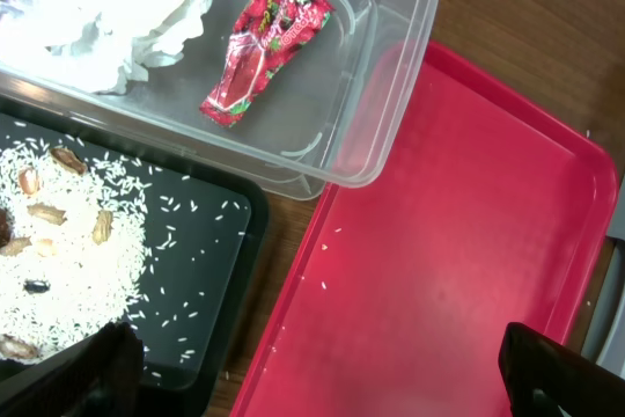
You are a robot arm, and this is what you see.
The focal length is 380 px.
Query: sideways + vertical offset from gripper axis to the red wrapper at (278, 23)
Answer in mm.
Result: 33 millimeters left, 74 millimeters up
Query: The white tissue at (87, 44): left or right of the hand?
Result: Left
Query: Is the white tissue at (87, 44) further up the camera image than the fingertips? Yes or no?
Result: Yes
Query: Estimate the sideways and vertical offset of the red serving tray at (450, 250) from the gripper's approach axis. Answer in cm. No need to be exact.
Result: 12 centimeters right, 12 centimeters down
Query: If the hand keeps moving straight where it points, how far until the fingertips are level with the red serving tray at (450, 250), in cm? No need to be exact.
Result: 23 centimeters
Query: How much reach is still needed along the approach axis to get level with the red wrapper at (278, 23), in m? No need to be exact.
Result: 0.25 meters
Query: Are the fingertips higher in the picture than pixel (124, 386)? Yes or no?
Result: Yes
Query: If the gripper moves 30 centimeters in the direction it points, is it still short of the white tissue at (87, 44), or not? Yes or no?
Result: No
